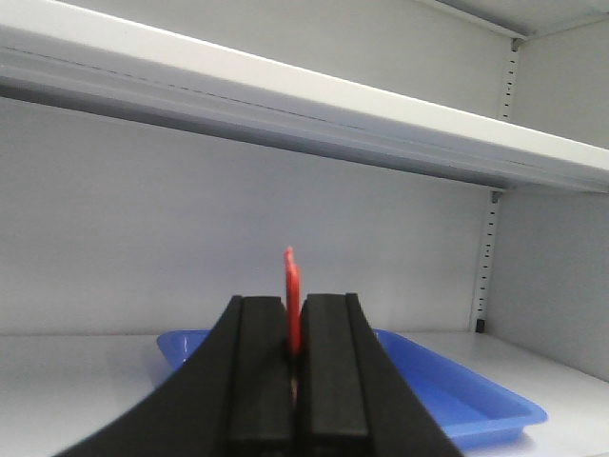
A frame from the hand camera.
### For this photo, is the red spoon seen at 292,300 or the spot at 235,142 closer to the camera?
red spoon seen at 292,300

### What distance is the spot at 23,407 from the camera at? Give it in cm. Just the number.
39.7

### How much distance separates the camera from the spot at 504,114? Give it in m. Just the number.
0.874

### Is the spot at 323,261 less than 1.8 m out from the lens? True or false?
true

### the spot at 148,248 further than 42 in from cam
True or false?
false

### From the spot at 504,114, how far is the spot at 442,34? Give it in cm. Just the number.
19.8

